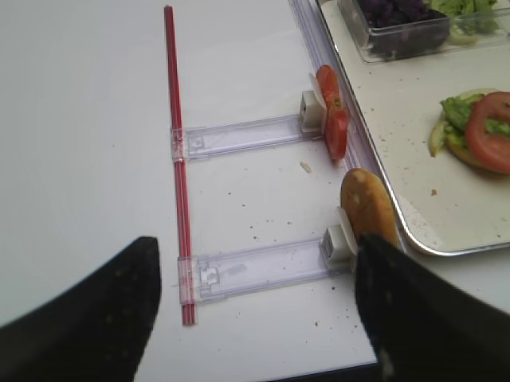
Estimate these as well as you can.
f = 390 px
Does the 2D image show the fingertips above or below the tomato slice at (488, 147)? Below
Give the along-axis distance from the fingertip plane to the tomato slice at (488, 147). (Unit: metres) 0.23 metres
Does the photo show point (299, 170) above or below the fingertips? Above
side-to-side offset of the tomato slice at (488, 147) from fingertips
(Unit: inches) Right: 8 inches
